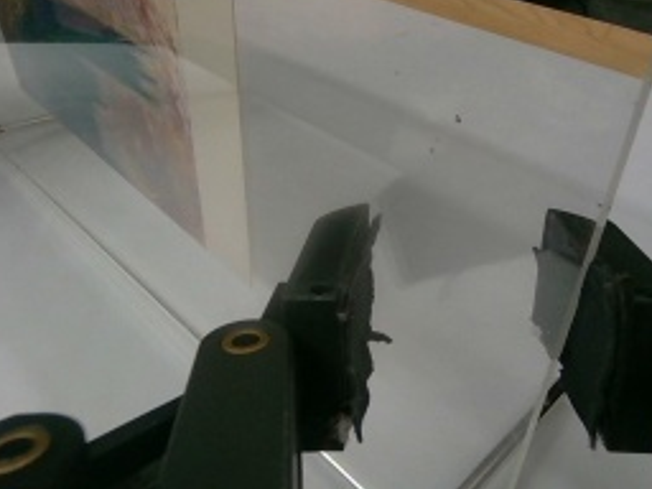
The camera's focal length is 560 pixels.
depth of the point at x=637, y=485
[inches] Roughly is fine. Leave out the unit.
6
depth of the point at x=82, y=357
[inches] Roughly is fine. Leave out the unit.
9
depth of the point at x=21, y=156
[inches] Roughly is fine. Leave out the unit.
13
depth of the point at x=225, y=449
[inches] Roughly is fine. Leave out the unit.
2
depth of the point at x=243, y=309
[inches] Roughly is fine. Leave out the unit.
9
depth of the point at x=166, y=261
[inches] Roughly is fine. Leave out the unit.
10
